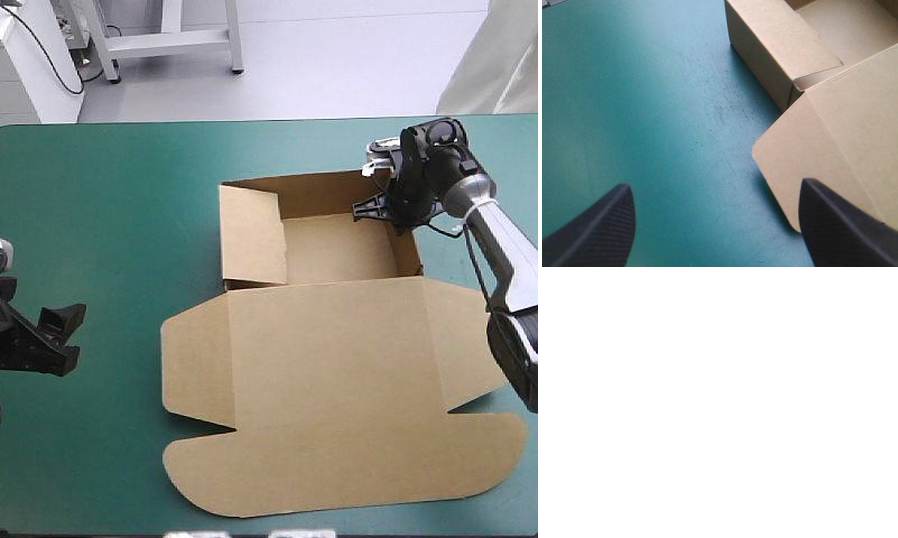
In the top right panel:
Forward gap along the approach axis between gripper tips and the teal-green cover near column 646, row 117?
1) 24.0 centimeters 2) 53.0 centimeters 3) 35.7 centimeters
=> 3
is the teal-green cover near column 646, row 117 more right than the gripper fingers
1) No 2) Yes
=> 1
